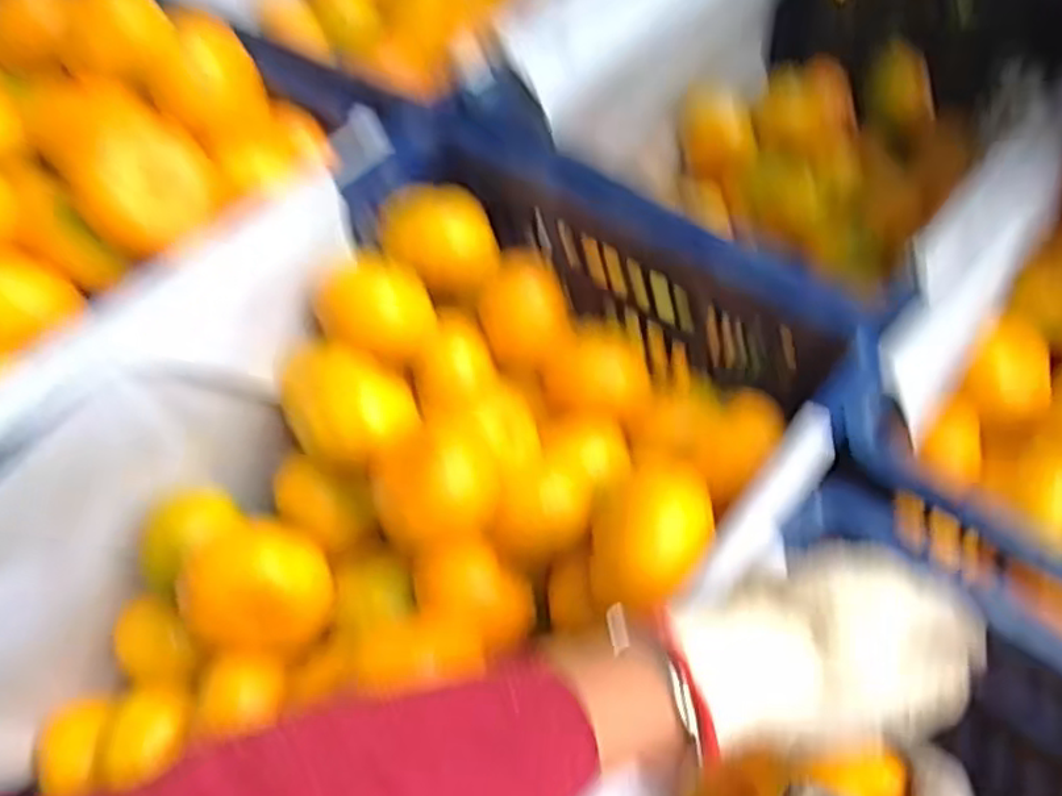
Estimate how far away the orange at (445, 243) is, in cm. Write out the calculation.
Opposite edges: (392, 198), (488, 277)
Physical size: about 8.5 cm
Size in pixels = sqrt((488 - 392)^2 + (277 - 198)^2) = 124 px
Focal length: about 830 px
Distance = focal length * physical size / size in pixels = 830 * 8.5 / 124 = 56.9 cm
